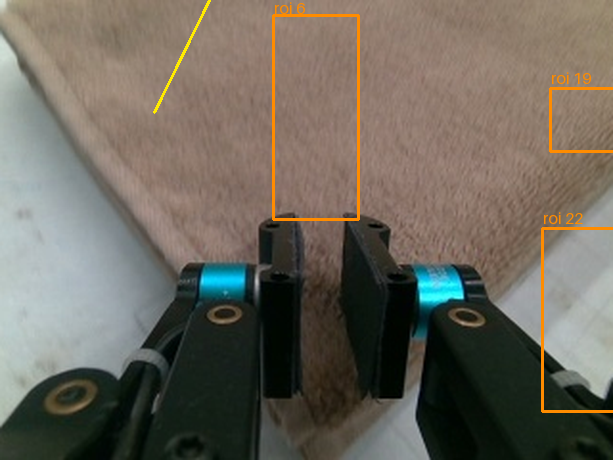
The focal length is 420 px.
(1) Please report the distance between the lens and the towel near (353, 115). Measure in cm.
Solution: 14.5cm
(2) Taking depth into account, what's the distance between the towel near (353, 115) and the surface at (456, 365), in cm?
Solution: 10.2cm
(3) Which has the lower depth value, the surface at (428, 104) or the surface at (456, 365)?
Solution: the surface at (456, 365)
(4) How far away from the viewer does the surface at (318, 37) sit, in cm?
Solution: 16.2cm
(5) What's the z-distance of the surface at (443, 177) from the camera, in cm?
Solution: 12.3cm
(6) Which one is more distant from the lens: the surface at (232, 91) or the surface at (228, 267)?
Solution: the surface at (232, 91)
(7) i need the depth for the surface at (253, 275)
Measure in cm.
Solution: 8.3cm
